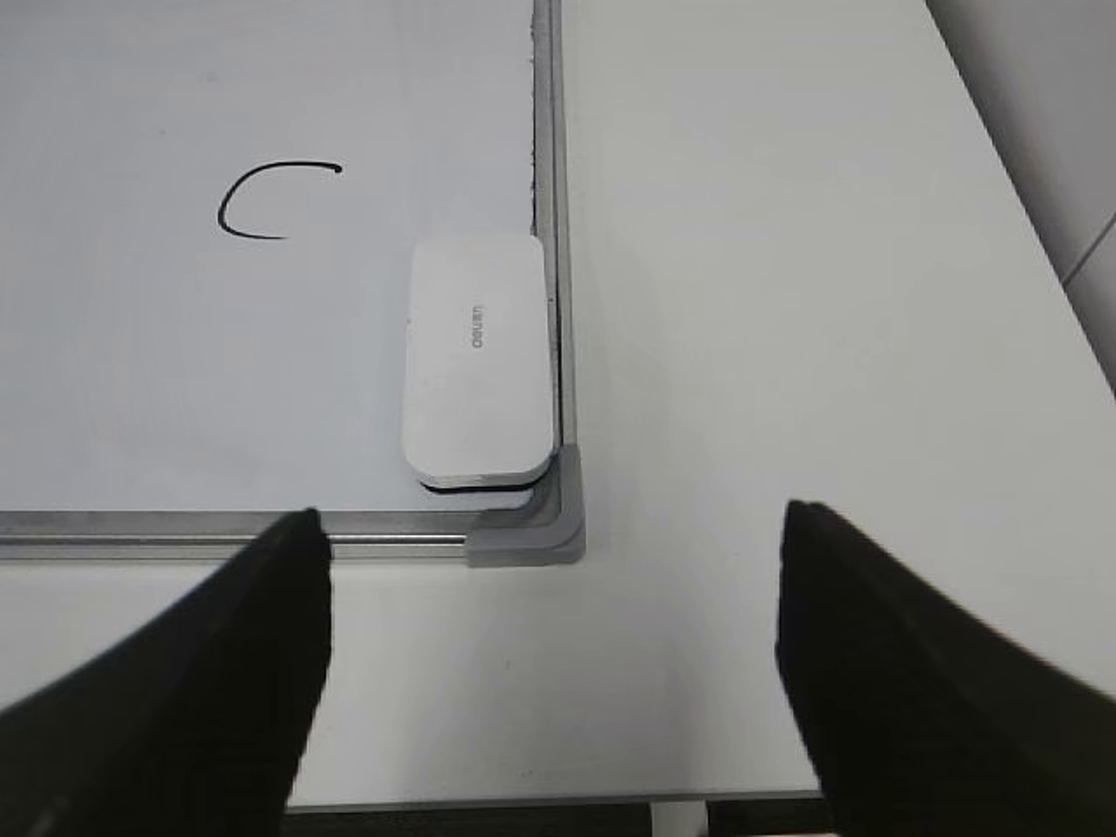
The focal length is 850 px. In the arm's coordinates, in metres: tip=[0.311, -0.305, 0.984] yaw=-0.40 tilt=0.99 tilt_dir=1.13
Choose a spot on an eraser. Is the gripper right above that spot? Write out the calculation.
Eraser: at (478, 358)
Going straight down, the gripper lands at: (516, 777)
Gap right in the image ≈ -0.016 m
Gap up in the image ≈ 0.152 m
Image right, in the arm's axes = (cos(yaw), sin(yaw)) = (cos(-0.40), sin(-0.40)) = (0.921, -0.389)
Image up, in the arm's axes = (-sin(yaw), cos(yaw)) = (0.389, 0.921)
Move = gap right * image right + gap up * image up = -0.016 * (0.921, -0.389) + 0.152 * (0.389, 0.921) = (0.044, 0.146) m
Goal = tip + move = (0.311, -0.305) + (0.044, 0.146) = (0.355, -0.159) m
Length of the move = sqrt(0.044^2 + 0.146^2) = 0.152 m
Lined up (within 0.02 m)? 0.152 >= 0.02, so no
